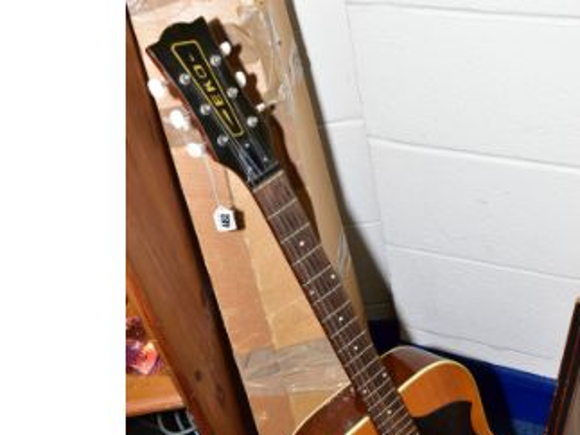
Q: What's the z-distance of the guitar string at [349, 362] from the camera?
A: 177.8 cm.
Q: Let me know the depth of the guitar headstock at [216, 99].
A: Depth: 150.6 cm.
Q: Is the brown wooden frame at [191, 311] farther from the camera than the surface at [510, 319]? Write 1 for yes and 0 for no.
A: 0
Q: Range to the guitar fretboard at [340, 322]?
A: Roughly 174.4 cm from the viewpoint.
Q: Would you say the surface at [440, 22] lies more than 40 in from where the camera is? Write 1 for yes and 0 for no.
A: 1
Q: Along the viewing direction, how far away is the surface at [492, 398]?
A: About 256.2 cm.
